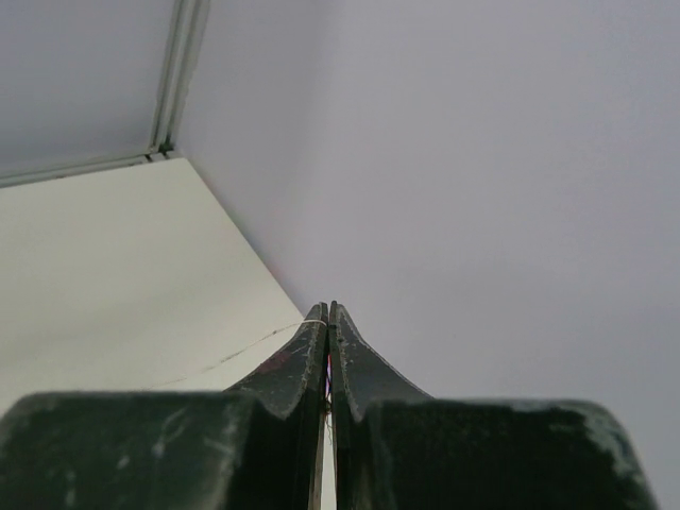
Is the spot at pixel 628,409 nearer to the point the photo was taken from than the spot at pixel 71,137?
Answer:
yes
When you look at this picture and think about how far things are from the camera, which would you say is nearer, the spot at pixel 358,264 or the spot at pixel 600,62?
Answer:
the spot at pixel 600,62
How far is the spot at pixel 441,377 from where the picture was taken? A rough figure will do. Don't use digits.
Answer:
four hundred ninety-nine millimetres
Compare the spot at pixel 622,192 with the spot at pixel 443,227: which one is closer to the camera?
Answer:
the spot at pixel 622,192
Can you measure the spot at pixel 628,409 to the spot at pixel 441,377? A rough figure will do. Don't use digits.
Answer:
one hundred eighty-nine millimetres
